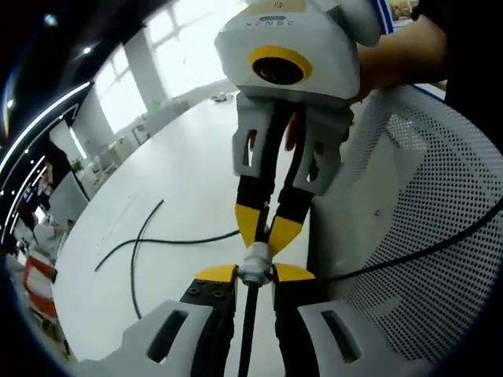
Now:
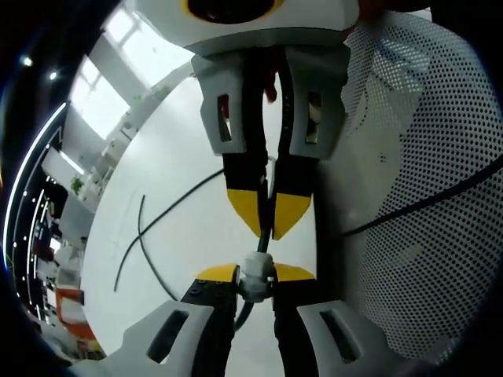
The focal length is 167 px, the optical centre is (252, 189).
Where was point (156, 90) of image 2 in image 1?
[175, 102]
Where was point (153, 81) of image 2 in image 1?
[175, 92]
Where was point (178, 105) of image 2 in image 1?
[194, 124]
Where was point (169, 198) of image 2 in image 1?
[168, 213]
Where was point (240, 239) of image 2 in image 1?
hidden
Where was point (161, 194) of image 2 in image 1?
[161, 207]
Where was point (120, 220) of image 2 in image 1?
[114, 218]
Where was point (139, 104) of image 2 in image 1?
[156, 111]
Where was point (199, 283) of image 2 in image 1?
on the gripper
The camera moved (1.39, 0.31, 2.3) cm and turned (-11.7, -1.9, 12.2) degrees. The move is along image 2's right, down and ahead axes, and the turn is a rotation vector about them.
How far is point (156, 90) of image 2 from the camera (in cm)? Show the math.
Same point in image 1: (175, 102)
Lens distortion: too large to triangulate
Depth by eye ≈ 185.8 cm
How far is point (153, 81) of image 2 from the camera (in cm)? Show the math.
Same point in image 1: (175, 92)
Lens distortion: too large to triangulate
Depth by eye ≈ 184.2 cm
